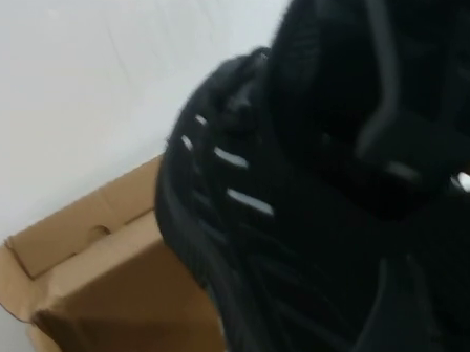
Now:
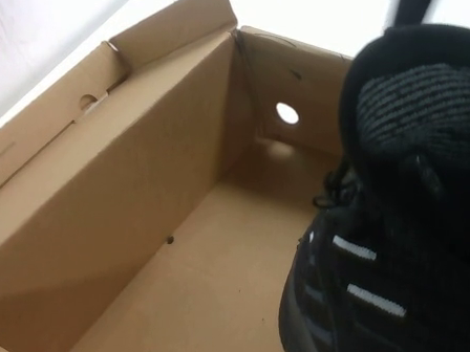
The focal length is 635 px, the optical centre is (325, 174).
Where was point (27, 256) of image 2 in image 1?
[137, 285]
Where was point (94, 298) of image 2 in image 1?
[203, 345]
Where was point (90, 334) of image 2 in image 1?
out of view
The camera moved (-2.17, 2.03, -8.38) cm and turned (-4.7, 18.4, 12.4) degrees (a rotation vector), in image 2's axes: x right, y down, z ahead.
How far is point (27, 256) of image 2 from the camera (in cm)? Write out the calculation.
Match in image 1: (137, 285)
Lens distortion: small
With the camera's turn undone = (137, 285) rotated by (4.7, -18.4, -12.4) degrees = (-82, 312)
Shift in x = -82 - 27 = -109 px
Pixels from centre = -82 - 325 = -407 px
Depth = (focal length * move right - pixels from centre * move ahead) / shift = (635 * (-2.17) - (-407) * (-8.38)) / (-109) = (-1377.95 - 3410.66) / (-109) = -4788.61 / (-109) = 43.9 cm
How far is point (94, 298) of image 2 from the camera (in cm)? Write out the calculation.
Match in image 1: (203, 345)
Lens distortion: small
With the camera's turn undone = (203, 345) rotated by (4.7, -18.4, -12.4) degrees = (16, 354)
Shift in x = 16 - 94 = -78 px
Pixels from centre = 16 - 325 = -309 px
Depth = (focal length * move right - pixels from centre * move ahead) / shift = (635 * (-2.17) - (-309) * (-8.38)) / (-78) = (-1377.95 - 2589.42) / (-78) = -3967.37 / (-78) = 50.9 cm
